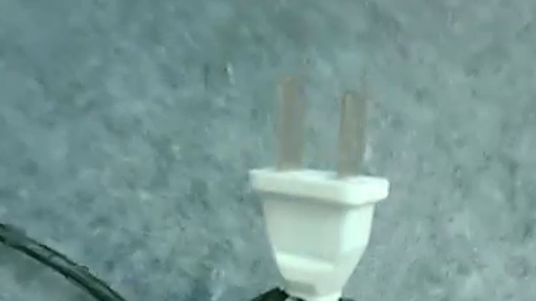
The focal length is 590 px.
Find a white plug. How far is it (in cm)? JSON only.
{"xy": [317, 210], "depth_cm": 10.5}
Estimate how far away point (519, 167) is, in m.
0.204
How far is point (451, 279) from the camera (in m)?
0.205
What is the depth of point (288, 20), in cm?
19.3
